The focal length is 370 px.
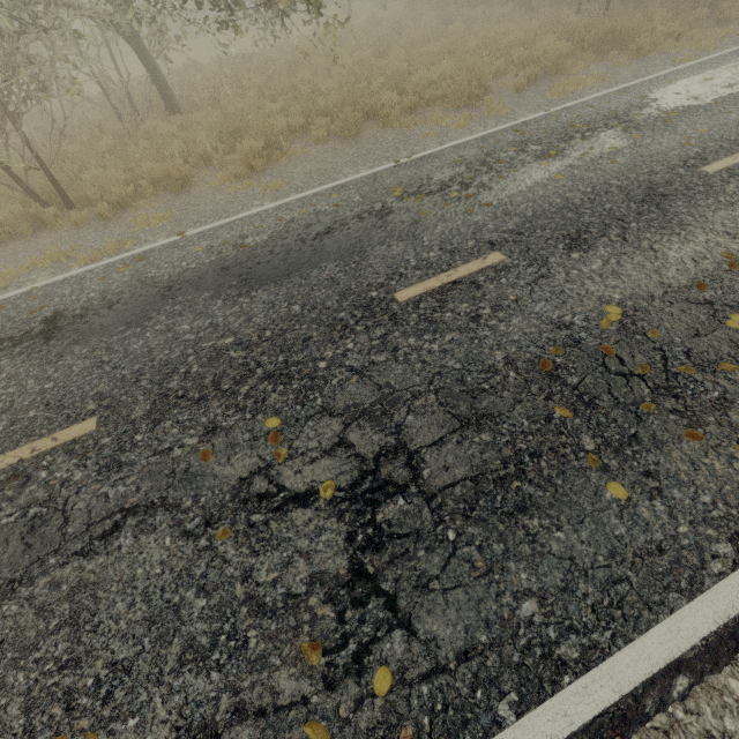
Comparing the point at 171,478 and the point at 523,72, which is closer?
the point at 171,478

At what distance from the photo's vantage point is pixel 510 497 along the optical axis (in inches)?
113

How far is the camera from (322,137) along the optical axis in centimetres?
852

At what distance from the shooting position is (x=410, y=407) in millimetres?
3457

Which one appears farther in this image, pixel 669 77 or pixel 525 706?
pixel 669 77

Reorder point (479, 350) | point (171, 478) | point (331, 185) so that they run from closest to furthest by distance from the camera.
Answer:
1. point (171, 478)
2. point (479, 350)
3. point (331, 185)

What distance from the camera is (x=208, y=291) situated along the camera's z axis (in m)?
5.03

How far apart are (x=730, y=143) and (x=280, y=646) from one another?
344 inches

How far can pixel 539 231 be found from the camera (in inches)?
192

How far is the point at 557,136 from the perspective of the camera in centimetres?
673

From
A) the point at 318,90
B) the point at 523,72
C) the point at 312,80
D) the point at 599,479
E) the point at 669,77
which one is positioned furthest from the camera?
the point at 312,80

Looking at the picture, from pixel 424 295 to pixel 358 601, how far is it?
317 cm

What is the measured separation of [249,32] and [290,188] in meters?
21.3

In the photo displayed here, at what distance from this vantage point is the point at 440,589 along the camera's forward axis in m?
2.56

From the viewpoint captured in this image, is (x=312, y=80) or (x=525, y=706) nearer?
(x=525, y=706)

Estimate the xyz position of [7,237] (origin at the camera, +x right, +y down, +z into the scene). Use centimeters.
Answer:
(-723, -264, 738)

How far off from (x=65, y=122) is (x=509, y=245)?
845cm

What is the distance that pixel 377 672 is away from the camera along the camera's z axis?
2.32 m

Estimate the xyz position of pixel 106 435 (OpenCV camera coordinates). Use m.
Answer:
(-2.61, 0.66, 3.67)

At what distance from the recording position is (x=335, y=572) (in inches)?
106

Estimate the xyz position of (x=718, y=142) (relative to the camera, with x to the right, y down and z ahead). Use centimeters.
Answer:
(544, -354, 576)

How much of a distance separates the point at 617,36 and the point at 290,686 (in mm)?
15959

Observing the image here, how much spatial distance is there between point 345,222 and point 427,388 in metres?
3.44
